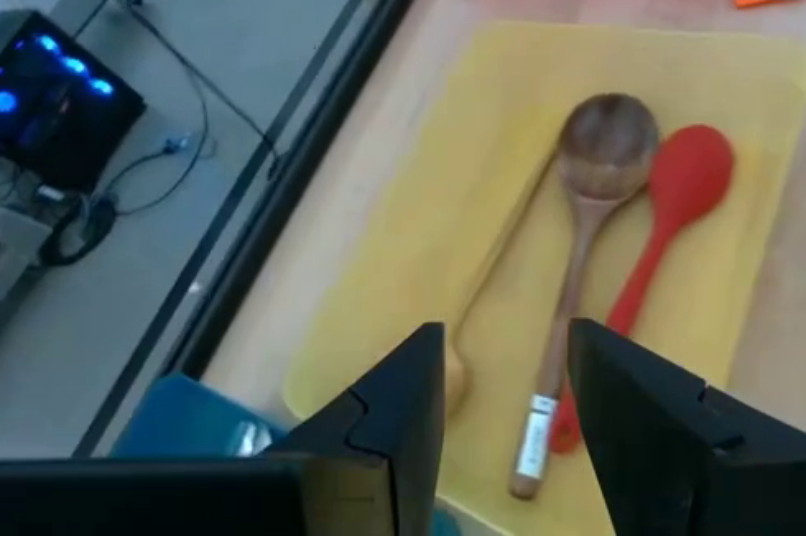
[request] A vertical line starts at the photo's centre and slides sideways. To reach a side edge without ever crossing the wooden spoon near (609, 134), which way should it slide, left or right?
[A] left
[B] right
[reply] A
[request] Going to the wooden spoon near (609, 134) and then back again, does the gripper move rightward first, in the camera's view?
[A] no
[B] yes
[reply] B
